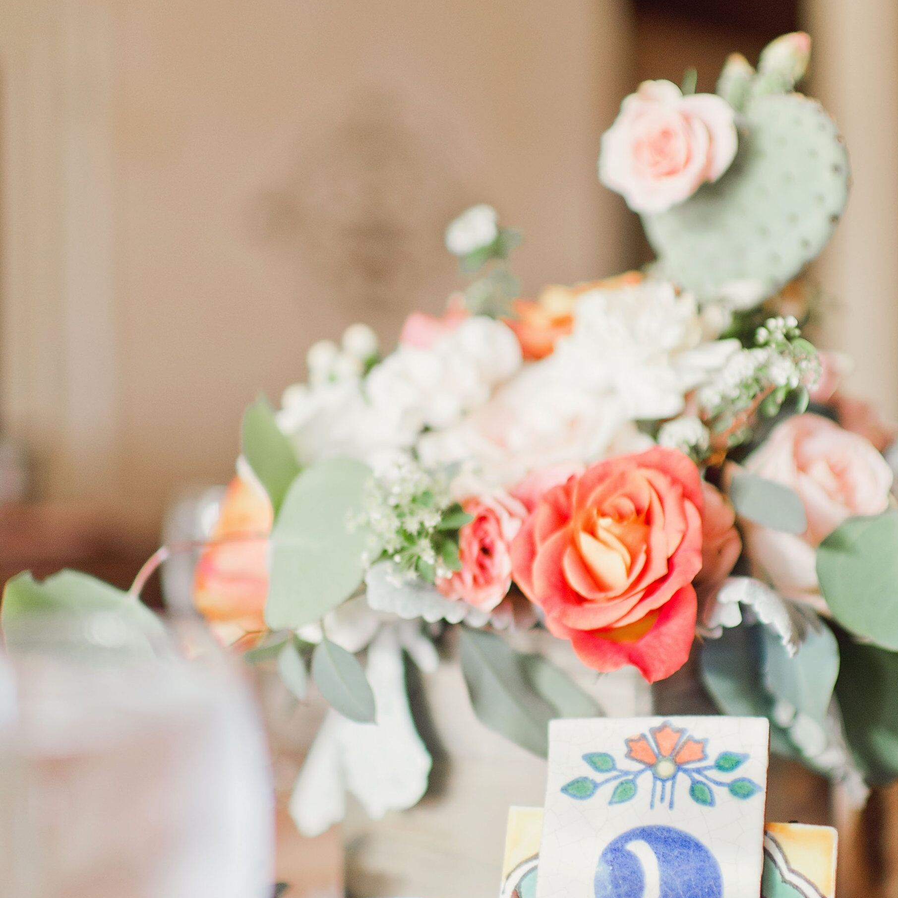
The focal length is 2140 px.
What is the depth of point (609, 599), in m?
0.66
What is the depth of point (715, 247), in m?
0.81
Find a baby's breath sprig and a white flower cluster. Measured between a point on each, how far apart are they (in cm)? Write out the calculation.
Baby's breath sprig: pixel (758, 380), depth ≈ 73.7 cm
White flower cluster: pixel (587, 390), depth ≈ 73.4 cm
Offset in the image plane ≈ 5.9 cm
Depth offset = 73.7 - 73.4 = 0.3 cm
Distance = sqrt(offset in the image plane^2 + depth offset^2) = sqrt(5.9^2 + 0.3^2) = 5.9 cm
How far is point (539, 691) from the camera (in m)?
0.71
